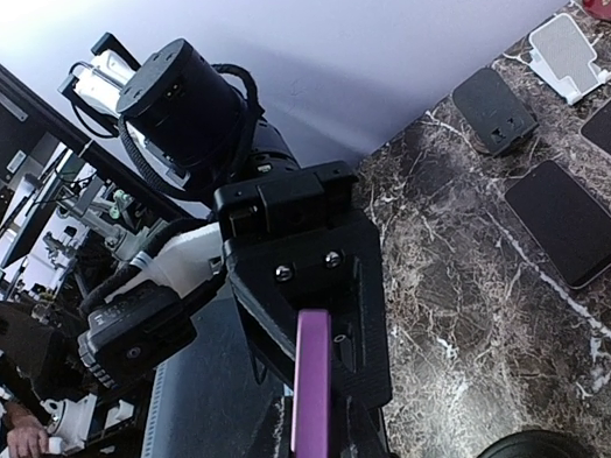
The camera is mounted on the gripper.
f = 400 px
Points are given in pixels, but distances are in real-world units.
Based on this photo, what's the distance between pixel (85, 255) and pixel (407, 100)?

3.608 m or so.

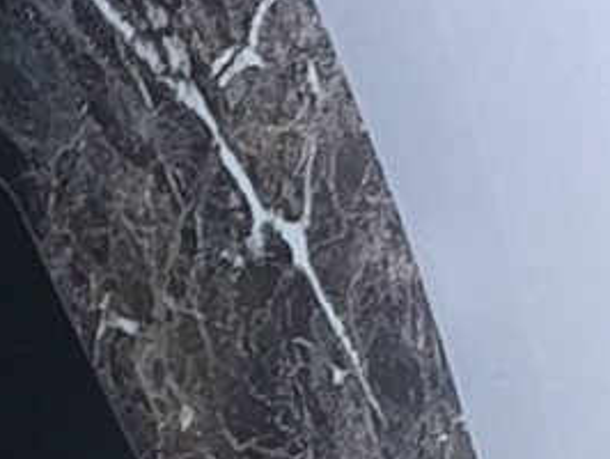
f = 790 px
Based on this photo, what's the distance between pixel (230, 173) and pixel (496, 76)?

0.155 m or so.

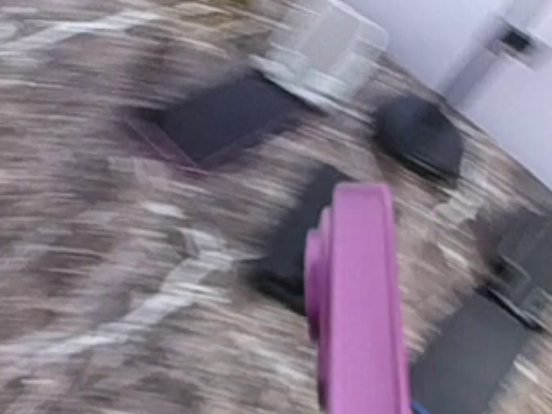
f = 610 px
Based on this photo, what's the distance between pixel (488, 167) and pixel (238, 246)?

0.331 m or so.

